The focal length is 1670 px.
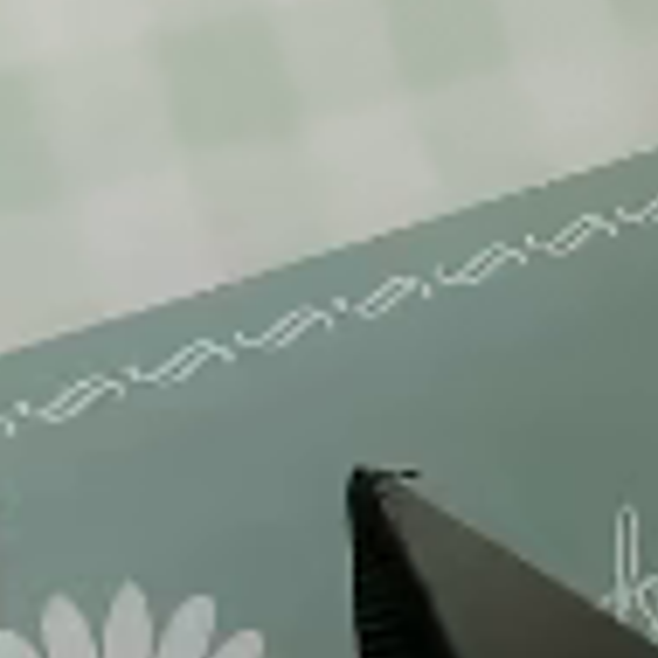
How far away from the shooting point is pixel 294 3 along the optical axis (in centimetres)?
50.9

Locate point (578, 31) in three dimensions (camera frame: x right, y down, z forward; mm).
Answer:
(81, -97, 547)

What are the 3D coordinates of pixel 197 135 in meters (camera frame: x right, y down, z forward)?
(-0.039, -0.058, 0.494)

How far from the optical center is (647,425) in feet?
1.798

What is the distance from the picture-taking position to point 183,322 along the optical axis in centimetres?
48.9

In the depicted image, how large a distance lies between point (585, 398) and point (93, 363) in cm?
16.2

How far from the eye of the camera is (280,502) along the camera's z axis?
0.497 m

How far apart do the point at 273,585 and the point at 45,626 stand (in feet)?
0.228

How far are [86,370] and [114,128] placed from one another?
0.072 meters

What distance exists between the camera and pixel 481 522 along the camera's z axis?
0.523m

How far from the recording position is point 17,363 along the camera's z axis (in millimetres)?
469

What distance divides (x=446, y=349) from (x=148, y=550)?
11.3cm

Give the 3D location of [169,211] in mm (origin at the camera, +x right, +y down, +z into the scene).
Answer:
(-47, -35, 489)

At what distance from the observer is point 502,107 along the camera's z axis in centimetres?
53.5

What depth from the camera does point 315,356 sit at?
0.505 m

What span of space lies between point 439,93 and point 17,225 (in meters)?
0.143

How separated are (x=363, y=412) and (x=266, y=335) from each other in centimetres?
3.9

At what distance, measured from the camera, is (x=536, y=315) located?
0.535m
